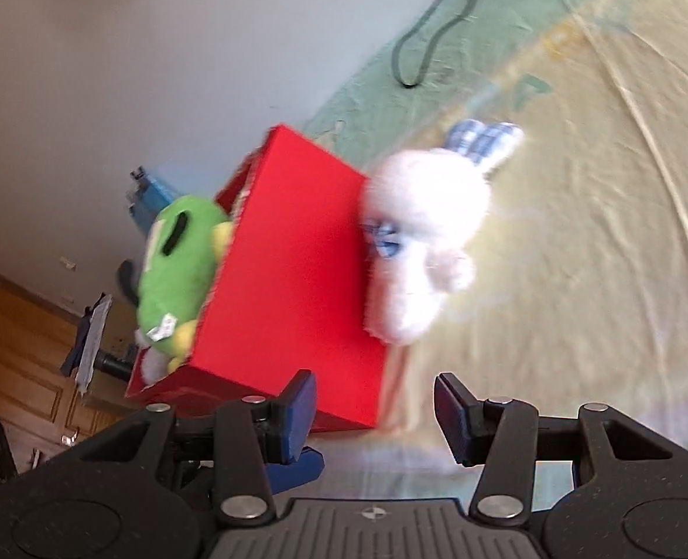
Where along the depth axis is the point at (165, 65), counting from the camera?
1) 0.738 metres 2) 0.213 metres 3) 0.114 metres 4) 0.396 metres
1
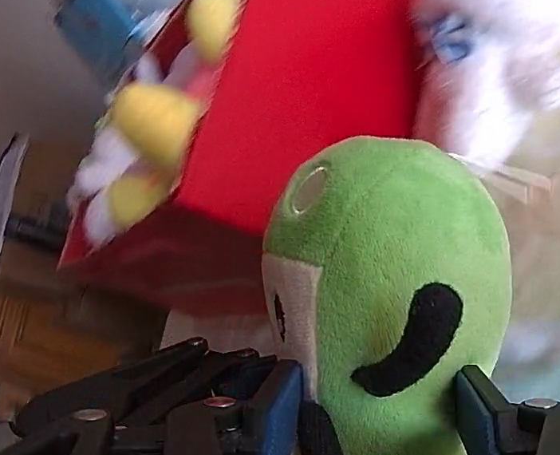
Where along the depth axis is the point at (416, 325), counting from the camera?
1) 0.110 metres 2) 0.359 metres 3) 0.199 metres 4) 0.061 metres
1
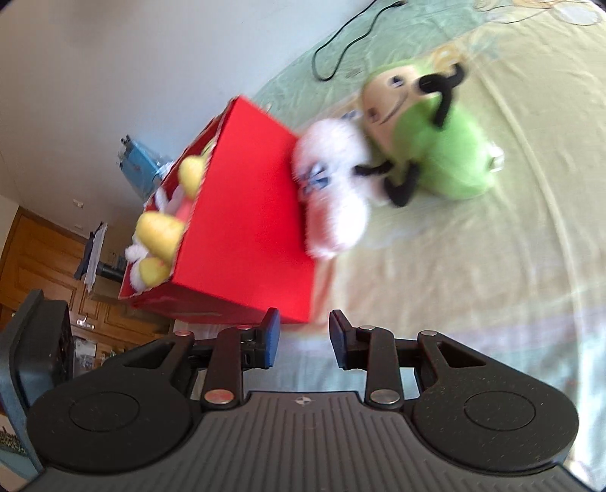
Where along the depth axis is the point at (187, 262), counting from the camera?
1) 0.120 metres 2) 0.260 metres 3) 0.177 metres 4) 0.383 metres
3
